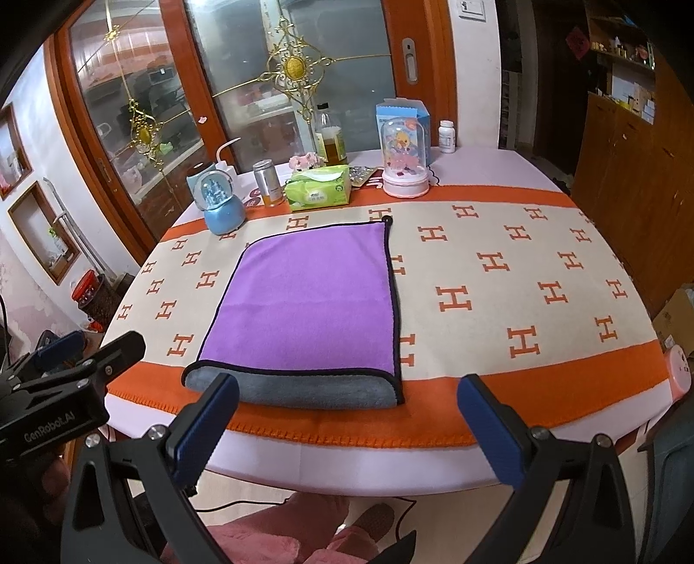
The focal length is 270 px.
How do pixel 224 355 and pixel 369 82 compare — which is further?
pixel 369 82

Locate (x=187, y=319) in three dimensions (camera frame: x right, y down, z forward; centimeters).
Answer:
(-29.1, 4.0, 41.7)

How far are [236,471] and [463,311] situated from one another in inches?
14.28

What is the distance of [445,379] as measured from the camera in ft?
0.942

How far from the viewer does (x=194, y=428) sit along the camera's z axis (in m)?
0.072

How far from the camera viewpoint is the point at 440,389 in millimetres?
281

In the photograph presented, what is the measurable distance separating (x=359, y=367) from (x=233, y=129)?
3.055 ft

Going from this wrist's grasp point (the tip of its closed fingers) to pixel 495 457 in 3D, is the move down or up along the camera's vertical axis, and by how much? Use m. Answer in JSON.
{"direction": "down", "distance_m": 0.022}

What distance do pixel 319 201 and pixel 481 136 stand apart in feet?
2.106

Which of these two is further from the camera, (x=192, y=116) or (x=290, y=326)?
(x=192, y=116)

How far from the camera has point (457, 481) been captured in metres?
0.212

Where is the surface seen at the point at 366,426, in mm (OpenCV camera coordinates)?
(20, 141, 269)

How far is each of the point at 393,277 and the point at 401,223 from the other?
0.145m

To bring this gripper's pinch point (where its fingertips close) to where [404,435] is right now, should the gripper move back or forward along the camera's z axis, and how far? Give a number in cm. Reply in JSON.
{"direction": "forward", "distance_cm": 12.5}

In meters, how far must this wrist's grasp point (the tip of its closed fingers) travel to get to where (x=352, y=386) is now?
0.169

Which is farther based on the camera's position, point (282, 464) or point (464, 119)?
point (464, 119)

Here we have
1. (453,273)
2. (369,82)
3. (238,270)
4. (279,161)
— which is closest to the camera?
(453,273)

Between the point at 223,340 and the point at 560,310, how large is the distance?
51.8cm

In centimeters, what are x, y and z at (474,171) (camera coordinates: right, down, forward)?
(34.1, -34.2, 60.1)

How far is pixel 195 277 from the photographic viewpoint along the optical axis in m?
0.494

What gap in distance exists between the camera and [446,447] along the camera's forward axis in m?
0.237

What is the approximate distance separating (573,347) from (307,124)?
0.947 meters

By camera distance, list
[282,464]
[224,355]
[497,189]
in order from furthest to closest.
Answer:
[497,189], [224,355], [282,464]

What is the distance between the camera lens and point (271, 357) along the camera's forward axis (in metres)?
0.339

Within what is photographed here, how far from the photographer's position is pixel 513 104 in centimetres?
204.4

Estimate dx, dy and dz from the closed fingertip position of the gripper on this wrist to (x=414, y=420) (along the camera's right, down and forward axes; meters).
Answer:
(0.071, 0.098, 0.135)

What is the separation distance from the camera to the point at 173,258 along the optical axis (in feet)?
1.844
